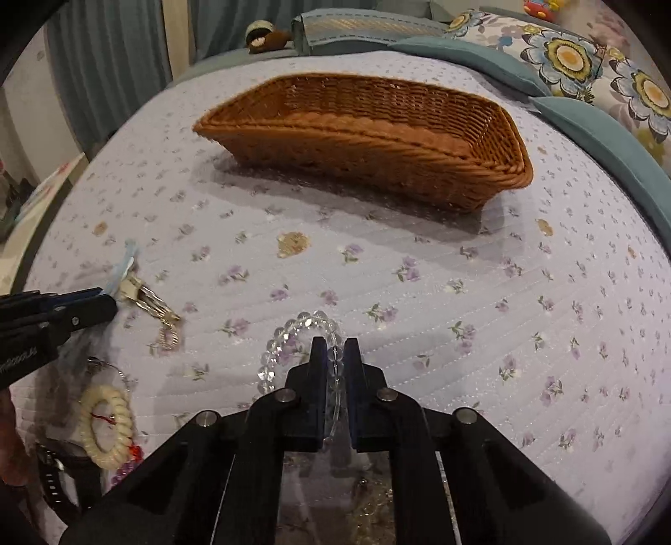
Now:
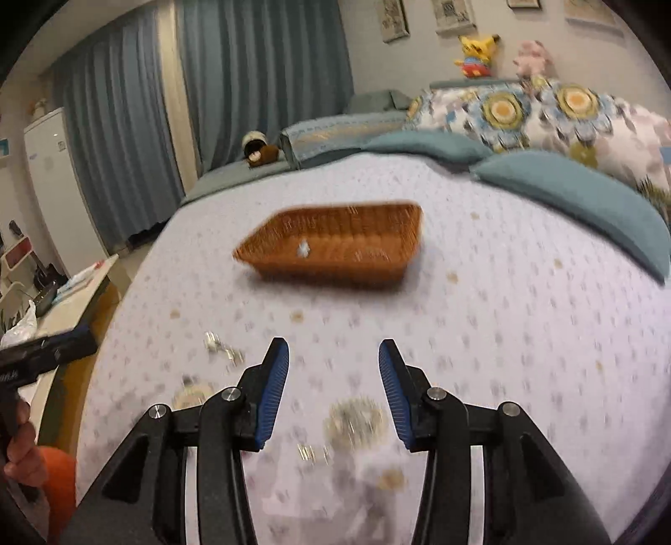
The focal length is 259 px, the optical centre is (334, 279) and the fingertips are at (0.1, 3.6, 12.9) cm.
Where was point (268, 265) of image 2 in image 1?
[249, 139]
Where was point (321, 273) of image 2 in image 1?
[342, 164]
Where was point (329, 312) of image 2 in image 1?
[359, 242]
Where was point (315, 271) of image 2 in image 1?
[331, 161]
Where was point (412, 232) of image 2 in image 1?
[494, 136]
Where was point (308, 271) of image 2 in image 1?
[319, 159]
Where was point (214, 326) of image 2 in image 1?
[144, 250]
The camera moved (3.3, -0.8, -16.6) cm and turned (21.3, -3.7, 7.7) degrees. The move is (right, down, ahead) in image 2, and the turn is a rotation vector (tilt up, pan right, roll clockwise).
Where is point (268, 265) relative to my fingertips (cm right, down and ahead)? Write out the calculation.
Match in image 1: (249, 139)
Lens distortion: too large to triangulate
Estimated depth ≈ 36.8 cm
Right of the camera ≈ -9.6 cm
Down from the camera ≈ -2.0 cm
From the fingertips = (right, down, depth) - fingertips = (-9.6, -2.0, 36.8) - (0.1, 3.6, 12.9) = (-9.7, -5.6, 23.9) cm
Would closing now pinch that exact spot? no
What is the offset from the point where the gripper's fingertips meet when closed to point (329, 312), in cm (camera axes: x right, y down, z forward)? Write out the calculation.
Match in image 1: (359, 242)
Lens distortion: small
Without the rotation = (359, 242) rotated by (-21.3, 3.7, -7.7) degrees = (378, 335)
Shift in x = 378 - 329 = 49 px
Pixels from centre = 378 - 334 = 44 px
Depth = (focal length · move right - pixels from centre · move ahead) / shift = (259 · 3.3 - 44 · (-16.6)) / 49 = (854.7 - (-730.4)) / 49 = 1585.1 / 49 = 32.3 cm
Right of the camera ≈ -0.6 cm
Down from the camera ≈ 4.3 cm
From the fingertips = (right, down, depth) - fingertips = (-0.6, 4.3, 32.3) - (0.1, 3.6, 12.9) = (-0.7, 0.7, 19.4) cm
Would closing now pinch that exact spot? no
